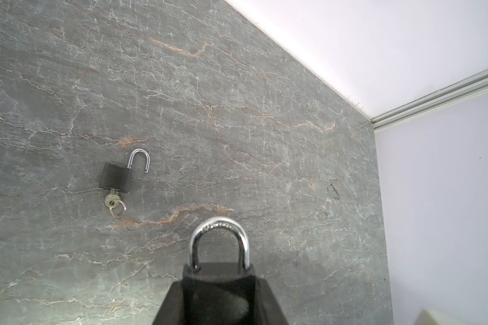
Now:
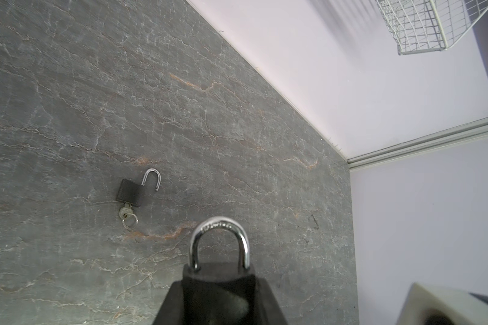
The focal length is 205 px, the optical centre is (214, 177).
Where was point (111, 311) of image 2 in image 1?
[106, 305]
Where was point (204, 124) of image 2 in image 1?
[196, 94]
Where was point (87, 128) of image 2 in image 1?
[59, 110]
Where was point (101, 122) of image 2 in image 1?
[74, 103]
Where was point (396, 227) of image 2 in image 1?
[433, 189]
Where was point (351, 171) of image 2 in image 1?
[376, 132]
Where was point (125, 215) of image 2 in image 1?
[111, 202]
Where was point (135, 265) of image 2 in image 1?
[129, 255]
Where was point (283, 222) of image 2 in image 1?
[297, 195]
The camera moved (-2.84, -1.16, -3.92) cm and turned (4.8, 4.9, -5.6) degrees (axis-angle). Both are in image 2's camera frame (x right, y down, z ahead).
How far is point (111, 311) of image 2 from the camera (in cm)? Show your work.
Same point in image 1: (106, 305)
Lens distortion: small, but non-square pixels can throw off triangulation
Depth by eye ≈ 24.2 cm
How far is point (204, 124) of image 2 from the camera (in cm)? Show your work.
Same point in image 1: (196, 94)
Lens distortion: small, but non-square pixels can throw off triangulation
Depth by eye ≈ 39.2 cm
